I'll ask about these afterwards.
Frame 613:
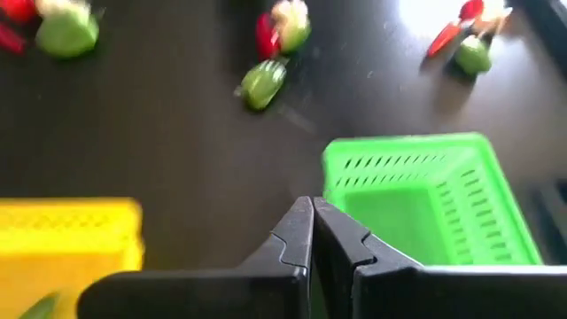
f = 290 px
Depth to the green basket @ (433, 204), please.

About 22.6 centimetres from the camera.

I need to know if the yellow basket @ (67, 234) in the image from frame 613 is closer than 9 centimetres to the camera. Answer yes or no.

No

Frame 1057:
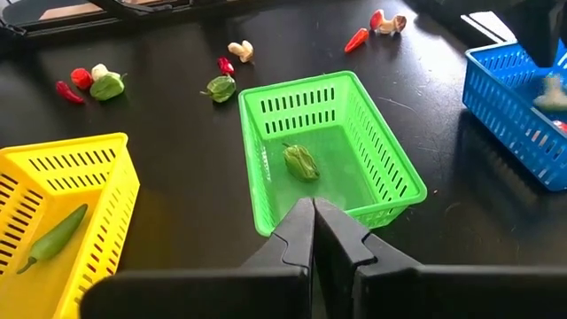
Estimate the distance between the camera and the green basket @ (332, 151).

Maybe 29.1 centimetres.

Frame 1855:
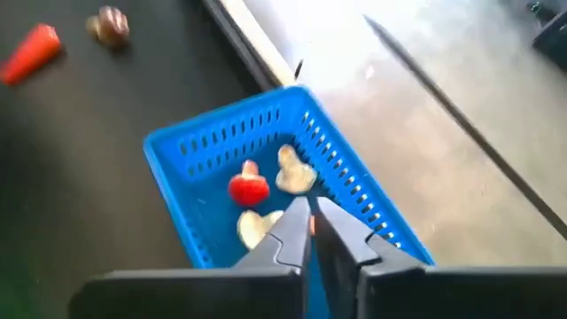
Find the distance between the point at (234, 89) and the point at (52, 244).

Close to 17.8 centimetres.

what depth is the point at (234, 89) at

That's 26.7 centimetres.

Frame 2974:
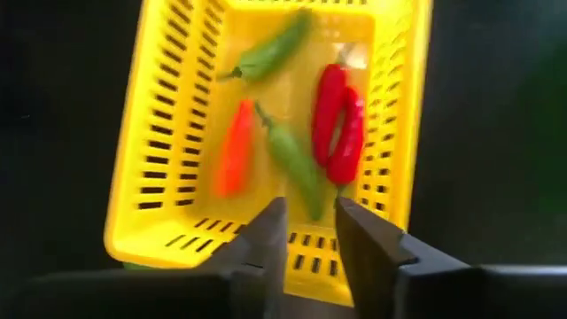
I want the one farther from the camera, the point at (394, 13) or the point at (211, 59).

The point at (211, 59) is the farther one.

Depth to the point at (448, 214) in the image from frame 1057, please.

Roughly 23.9 centimetres from the viewpoint.

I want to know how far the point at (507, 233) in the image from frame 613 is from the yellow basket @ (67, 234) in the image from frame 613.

About 24.9 centimetres apart.

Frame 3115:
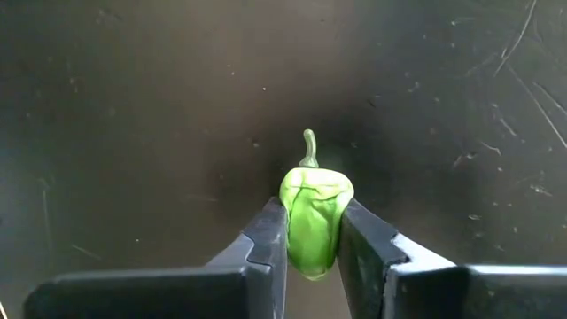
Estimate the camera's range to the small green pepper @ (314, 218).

9.4 centimetres or so.

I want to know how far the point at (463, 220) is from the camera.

It's roughly 11.0 centimetres from the lens.

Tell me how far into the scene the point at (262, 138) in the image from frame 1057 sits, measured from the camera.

30.4 centimetres, roughly.

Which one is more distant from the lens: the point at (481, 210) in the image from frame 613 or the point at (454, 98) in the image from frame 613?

The point at (454, 98) in the image from frame 613 lies farther out.

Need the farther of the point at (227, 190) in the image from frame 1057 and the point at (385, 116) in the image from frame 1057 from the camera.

The point at (385, 116) in the image from frame 1057 is deeper.

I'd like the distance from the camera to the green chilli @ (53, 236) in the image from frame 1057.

23.7 centimetres from the camera.

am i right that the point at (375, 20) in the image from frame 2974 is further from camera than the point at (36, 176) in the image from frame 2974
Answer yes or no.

No

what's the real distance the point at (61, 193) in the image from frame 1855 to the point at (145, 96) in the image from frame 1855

9.8 centimetres or so.

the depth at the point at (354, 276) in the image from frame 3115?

Roughly 8.1 centimetres from the viewpoint.

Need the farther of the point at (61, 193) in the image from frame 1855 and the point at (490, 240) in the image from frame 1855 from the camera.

The farther one is the point at (490, 240) in the image from frame 1855.

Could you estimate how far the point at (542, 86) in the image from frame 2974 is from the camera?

I'd estimate 14.8 centimetres.

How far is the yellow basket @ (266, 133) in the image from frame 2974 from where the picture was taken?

It's about 16.3 centimetres away.

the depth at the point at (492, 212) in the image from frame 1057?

It's 23.7 centimetres away.

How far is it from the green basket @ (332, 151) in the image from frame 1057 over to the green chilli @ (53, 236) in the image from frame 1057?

Somewhere around 25.6 centimetres.

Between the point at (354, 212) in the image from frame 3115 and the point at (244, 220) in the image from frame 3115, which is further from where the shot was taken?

That would be the point at (244, 220) in the image from frame 3115.

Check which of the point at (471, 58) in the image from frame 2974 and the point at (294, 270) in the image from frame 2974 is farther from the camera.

The point at (471, 58) in the image from frame 2974, by depth.

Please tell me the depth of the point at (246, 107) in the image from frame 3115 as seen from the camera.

It's about 11.3 centimetres away.

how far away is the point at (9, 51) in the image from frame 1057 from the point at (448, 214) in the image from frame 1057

It's about 72.7 centimetres.

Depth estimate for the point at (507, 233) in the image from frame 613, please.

About 17.3 centimetres.

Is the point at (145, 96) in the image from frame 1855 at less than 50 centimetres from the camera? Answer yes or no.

Yes

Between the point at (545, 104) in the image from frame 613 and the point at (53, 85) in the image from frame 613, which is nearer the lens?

The point at (53, 85) in the image from frame 613, by the look of it.

